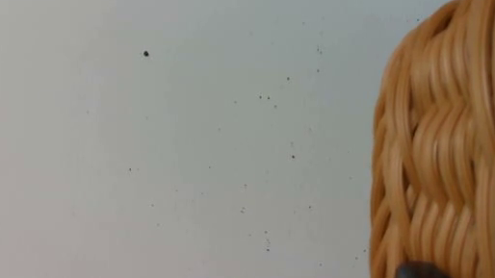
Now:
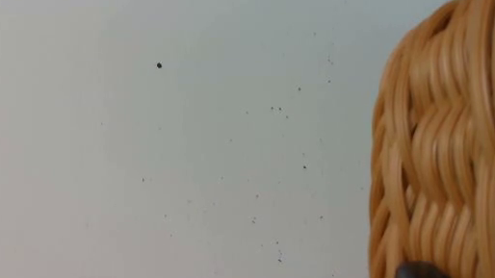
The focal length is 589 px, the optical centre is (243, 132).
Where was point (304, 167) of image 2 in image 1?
[293, 157]
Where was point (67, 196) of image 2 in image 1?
[55, 187]
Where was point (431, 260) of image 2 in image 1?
on the gripper
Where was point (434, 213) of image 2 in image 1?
moved
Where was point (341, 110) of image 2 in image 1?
[330, 100]
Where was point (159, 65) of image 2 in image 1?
[146, 54]
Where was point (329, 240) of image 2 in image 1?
[318, 230]
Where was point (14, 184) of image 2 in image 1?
[2, 175]
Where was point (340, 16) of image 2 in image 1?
[330, 7]
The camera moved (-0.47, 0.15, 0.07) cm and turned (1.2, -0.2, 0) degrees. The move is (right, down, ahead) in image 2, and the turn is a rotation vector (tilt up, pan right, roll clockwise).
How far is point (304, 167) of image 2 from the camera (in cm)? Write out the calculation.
Same point in image 1: (293, 157)
Lens distortion: small
Corrected for the turn = (293, 157) rotated by (-1.2, 0.2, 0) degrees = (295, 169)
Shift in x = 295 - 304 = -9 px, too small to triangulate
Depth: about 30.6 cm
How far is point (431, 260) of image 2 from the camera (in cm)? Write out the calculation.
Same point in image 1: it moves with the camera, so can't triangulate
Depth: about 11.0 cm
